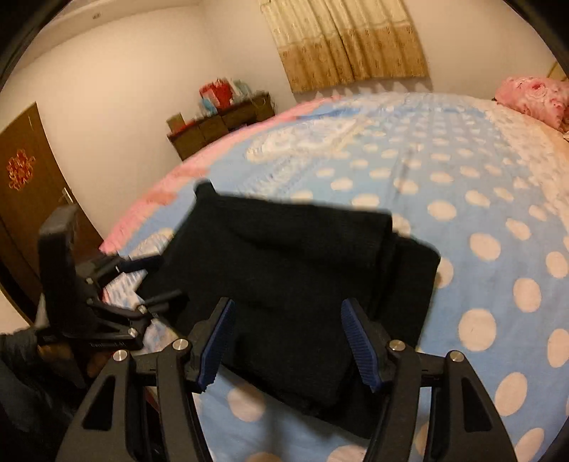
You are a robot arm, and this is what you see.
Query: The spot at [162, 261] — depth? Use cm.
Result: From where the picture was taken, the spot at [162, 261] is about 23.4 cm away.
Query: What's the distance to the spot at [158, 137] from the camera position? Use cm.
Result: The camera is separated from the spot at [158, 137] by 185.4 cm.
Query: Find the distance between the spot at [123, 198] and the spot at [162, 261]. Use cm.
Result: distance from the spot at [123, 198] to the spot at [162, 261] is roughly 214.8 cm
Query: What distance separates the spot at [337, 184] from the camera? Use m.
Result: The spot at [337, 184] lies at roughly 0.273 m from the camera.
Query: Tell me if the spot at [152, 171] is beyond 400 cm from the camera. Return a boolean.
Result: false
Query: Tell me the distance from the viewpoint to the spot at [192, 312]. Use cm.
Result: In camera coordinates, the spot at [192, 312] has a depth of 17.4 cm.
